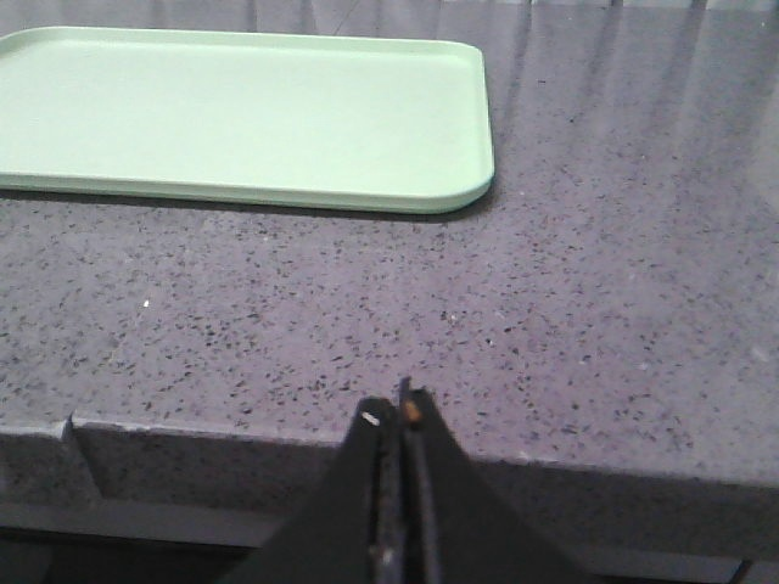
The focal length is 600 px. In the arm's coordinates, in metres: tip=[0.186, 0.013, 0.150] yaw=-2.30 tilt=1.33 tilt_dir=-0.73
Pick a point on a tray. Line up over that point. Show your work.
Tray: at (374, 124)
Spot straight below the gripper: (405, 576)
Gap right in the image ≈ -0.010 m
Gap up in the image ≈ 0.278 m
Image right, in the arm's axes = (cos(yaw), sin(yaw)) = (cos(-2.30), sin(-2.30)) = (-0.666, -0.746)
Image up, in the arm's axes = (-sin(yaw), cos(yaw)) = (0.746, -0.666)
Move = gap right × image right + gap up × image up = -0.010 × (-0.666, -0.746) + 0.278 × (0.746, -0.666) = (0.214, -0.178) m
New position = tip + move = (0.186, 0.013) + (0.214, -0.178) = (0.400, -0.165) m
Length of the move = √(0.214² + (-0.178)²) = 0.278 m
Lined up before the move (within 0.02 m)? 0.278 ≥ 0.02, so no
